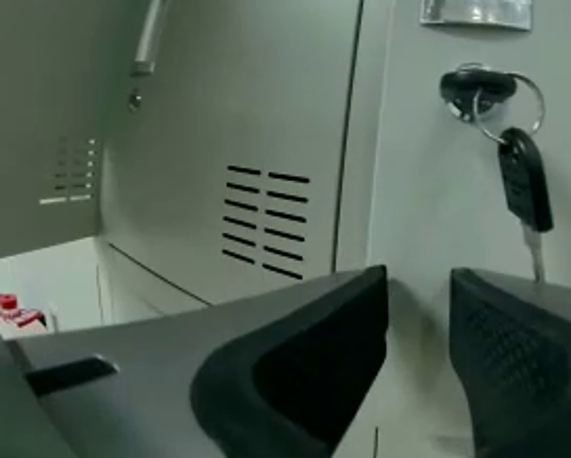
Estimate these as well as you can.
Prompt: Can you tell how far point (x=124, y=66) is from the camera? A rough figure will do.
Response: roughly 12 inches

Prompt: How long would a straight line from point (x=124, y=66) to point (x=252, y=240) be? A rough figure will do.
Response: roughly 10 inches

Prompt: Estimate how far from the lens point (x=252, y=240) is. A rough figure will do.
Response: roughly 9 inches

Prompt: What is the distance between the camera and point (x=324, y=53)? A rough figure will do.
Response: roughly 6 inches

